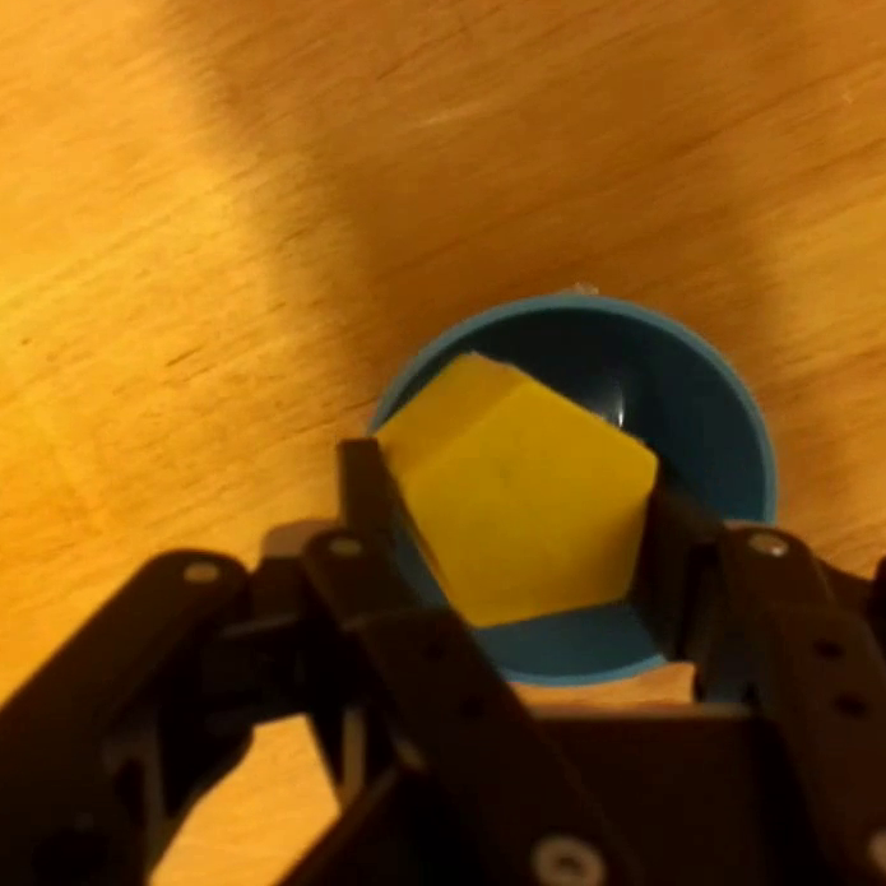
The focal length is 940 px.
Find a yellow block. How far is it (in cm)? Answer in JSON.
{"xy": [541, 510], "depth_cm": 15.0}
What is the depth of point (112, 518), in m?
0.294
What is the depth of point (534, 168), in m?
0.254
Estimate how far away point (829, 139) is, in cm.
24.2
